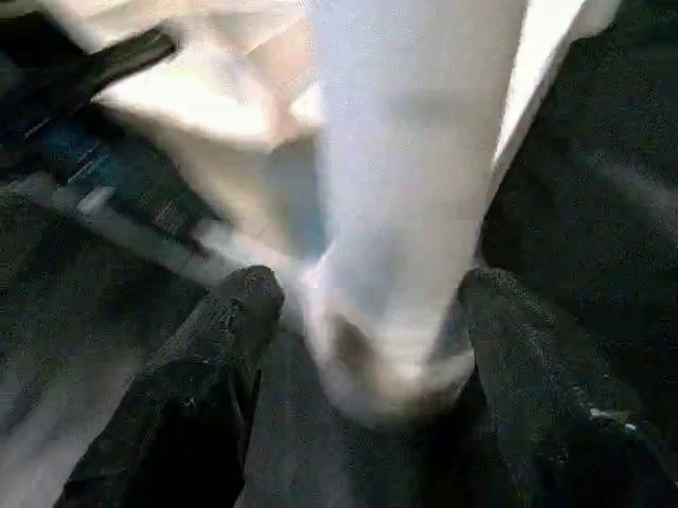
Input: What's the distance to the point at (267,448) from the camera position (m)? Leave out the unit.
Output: 0.183
